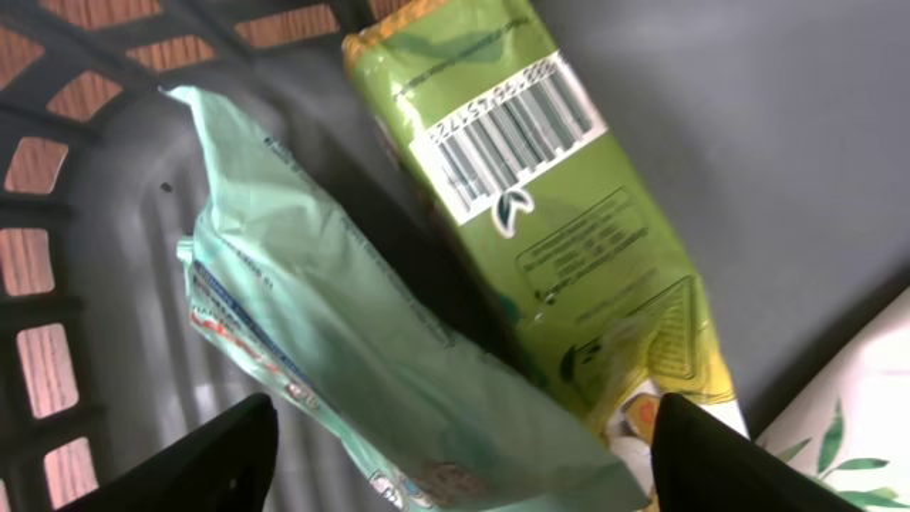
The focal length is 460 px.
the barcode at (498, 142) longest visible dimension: 0.035 m
